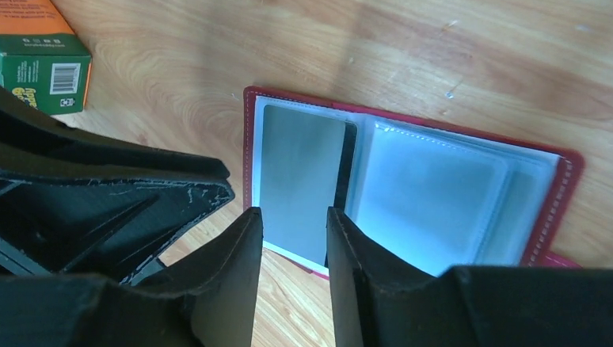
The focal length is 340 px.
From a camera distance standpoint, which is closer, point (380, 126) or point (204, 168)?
point (380, 126)

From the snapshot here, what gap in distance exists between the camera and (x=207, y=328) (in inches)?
2.36

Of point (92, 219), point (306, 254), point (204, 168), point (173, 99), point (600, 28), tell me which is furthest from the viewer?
point (173, 99)

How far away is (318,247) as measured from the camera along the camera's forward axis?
19.7 centimetres

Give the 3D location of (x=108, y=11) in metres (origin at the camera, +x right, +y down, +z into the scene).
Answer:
(-0.160, -0.131, 0.268)

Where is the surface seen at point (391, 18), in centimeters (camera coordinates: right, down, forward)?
(3.6, -6.6, 14.7)

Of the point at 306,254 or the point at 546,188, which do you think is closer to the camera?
the point at 546,188

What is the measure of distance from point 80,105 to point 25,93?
1.96 inches

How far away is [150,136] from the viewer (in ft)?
0.922

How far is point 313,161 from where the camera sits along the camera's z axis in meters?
0.181

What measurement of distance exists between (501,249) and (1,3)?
0.411 m

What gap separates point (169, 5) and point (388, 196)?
0.192 meters

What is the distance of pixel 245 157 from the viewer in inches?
8.65

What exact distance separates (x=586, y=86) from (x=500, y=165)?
36 mm

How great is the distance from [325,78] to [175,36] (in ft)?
0.406

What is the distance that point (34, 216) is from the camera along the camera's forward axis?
0.134 meters

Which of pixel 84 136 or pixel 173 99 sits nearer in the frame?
pixel 84 136

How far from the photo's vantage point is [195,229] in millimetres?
279

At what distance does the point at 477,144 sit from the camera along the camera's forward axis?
0.440 ft

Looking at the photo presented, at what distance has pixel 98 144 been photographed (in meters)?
0.155

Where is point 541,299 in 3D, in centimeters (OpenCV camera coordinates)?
(2.3, 1.2, 3.3)

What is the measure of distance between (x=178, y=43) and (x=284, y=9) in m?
0.094

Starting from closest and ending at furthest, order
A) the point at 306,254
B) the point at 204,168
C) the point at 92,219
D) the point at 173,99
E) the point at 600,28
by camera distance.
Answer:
the point at 600,28, the point at 92,219, the point at 204,168, the point at 306,254, the point at 173,99
